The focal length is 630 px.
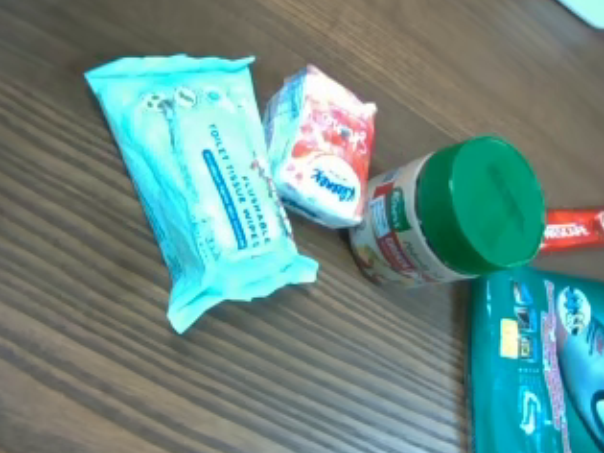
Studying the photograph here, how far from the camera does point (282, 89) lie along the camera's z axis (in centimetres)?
32.5

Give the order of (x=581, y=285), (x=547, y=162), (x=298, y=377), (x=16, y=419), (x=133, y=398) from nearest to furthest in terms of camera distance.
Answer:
(x=16, y=419) → (x=133, y=398) → (x=298, y=377) → (x=581, y=285) → (x=547, y=162)

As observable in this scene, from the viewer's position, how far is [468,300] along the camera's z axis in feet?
1.279

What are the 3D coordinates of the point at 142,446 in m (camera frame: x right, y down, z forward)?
(-0.068, 0.094, 0.275)

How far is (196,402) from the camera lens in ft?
0.951

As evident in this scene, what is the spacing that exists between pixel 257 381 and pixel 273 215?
8.4 cm

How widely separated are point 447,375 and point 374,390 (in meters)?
0.054

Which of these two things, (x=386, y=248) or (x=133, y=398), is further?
(x=386, y=248)

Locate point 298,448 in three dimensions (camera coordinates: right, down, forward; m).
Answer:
(-0.002, 0.108, 0.312)

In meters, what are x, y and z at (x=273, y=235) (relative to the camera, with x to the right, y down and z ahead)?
(-0.013, 0.004, 0.280)

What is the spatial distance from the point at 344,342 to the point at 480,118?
196 mm

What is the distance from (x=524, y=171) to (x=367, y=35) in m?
0.143

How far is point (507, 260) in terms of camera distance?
292mm

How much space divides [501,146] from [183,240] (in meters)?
0.160

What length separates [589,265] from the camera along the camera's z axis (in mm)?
463

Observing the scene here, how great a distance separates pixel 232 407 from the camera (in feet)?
0.979

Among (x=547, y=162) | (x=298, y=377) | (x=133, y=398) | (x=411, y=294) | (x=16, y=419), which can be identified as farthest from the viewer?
(x=547, y=162)

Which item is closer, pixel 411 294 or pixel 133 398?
pixel 133 398

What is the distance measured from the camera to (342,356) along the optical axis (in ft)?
1.099

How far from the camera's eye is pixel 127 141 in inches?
10.90

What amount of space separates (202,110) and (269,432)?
157 millimetres

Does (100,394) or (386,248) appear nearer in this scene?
(100,394)

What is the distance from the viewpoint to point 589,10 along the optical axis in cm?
51.6
